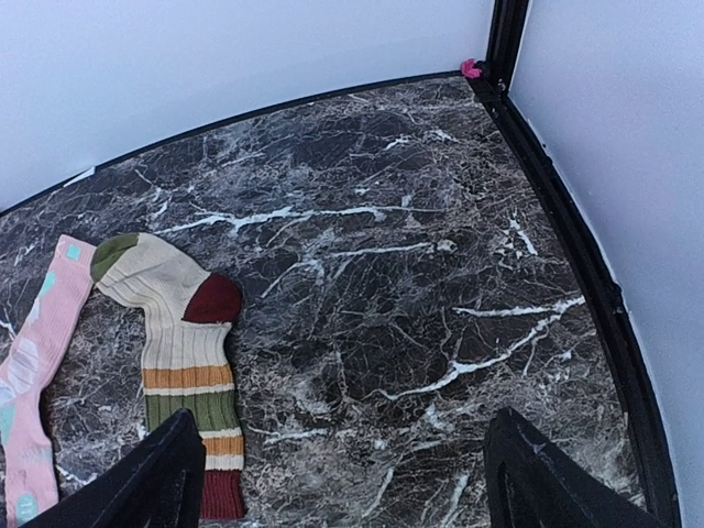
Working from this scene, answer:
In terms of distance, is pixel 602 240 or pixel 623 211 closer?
pixel 623 211

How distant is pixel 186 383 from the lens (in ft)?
0.911

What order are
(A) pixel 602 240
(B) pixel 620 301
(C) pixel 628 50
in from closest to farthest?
(C) pixel 628 50, (B) pixel 620 301, (A) pixel 602 240

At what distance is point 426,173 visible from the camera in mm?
346

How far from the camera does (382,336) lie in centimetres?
28.4

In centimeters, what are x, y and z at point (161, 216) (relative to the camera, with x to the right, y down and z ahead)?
(-19.0, -5.0, 36.3)

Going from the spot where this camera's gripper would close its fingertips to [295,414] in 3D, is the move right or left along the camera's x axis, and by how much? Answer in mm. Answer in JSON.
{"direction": "left", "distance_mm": 35}

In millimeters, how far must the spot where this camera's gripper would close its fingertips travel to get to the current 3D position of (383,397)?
178

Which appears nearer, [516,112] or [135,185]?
[135,185]

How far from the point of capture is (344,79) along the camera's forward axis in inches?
16.62

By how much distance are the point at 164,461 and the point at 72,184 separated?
500mm

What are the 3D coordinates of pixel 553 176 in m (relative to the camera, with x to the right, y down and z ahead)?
(0.239, -0.099, 0.373)

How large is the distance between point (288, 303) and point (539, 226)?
23.1cm

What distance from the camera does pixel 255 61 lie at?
37.3cm

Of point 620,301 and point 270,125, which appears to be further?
point 270,125

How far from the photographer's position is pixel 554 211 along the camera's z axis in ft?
1.086

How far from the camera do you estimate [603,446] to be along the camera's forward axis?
0.220 meters

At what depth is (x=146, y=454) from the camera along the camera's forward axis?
6.5 cm

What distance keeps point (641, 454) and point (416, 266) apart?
25.4 centimetres

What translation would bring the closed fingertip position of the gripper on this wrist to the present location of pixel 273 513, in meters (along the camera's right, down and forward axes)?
(-0.051, 0.131, 0.139)

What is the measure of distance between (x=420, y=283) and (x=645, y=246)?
0.216m

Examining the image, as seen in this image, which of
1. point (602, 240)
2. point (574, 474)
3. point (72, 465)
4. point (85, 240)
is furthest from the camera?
point (85, 240)

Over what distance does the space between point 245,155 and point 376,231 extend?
0.169 metres

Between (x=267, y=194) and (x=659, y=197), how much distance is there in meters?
0.359

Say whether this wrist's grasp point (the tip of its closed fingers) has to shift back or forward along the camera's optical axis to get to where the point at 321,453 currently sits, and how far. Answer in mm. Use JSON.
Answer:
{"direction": "forward", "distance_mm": 156}

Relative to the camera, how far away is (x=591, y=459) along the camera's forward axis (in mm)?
217

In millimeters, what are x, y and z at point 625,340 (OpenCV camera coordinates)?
(270, 73, 285)
